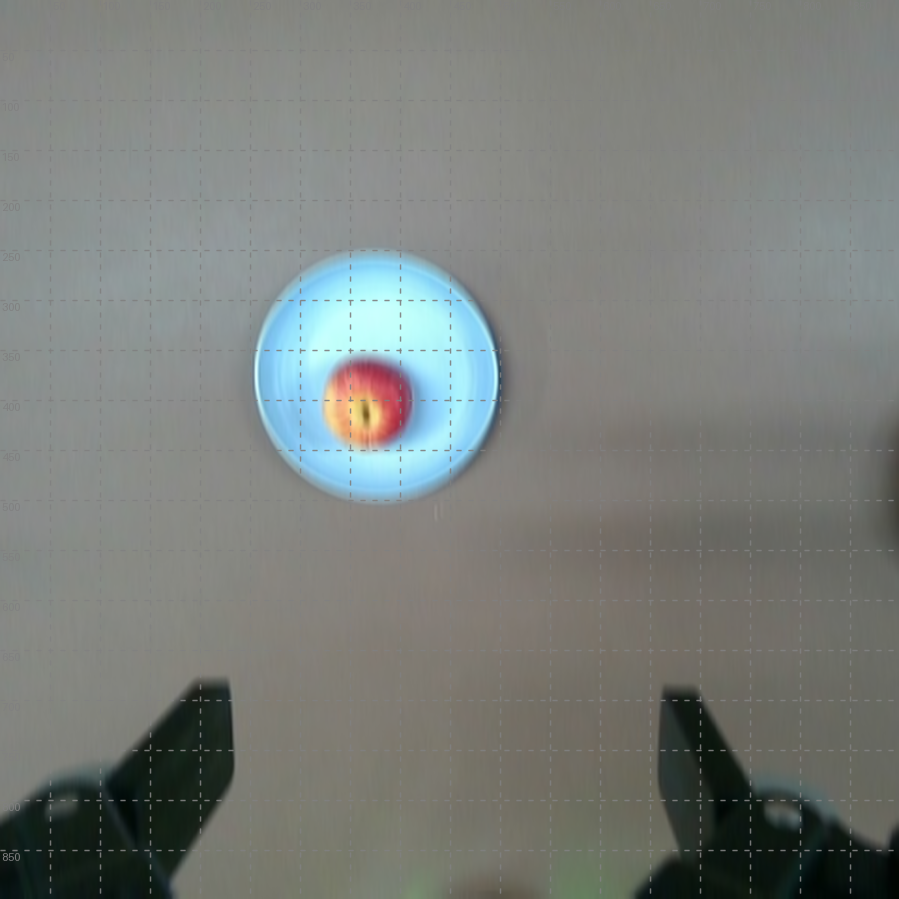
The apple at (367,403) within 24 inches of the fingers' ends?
yes
